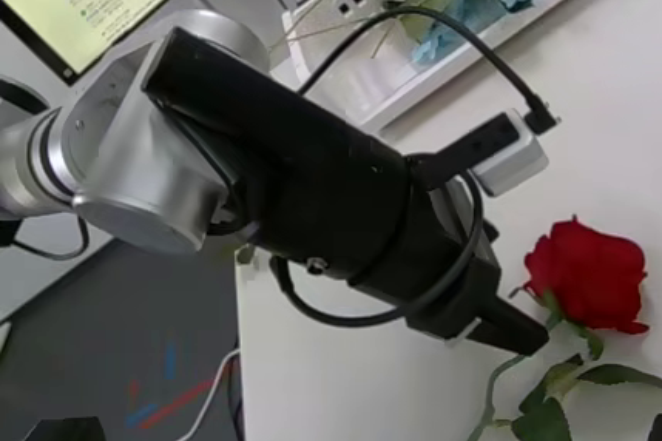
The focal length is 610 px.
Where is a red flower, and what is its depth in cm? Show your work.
Position in the image: (590, 278)
Edges: (533, 252), (641, 297)
Apparent span = √((641 - 533)² + (297 - 252)²) = 117 px
Real span ≈ 7.4 cm
Depth = focal length · real span / apparent span = 610 · 7.4 / 117 = 38.6 cm
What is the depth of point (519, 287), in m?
0.436
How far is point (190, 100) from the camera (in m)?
0.272
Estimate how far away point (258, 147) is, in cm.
29.4
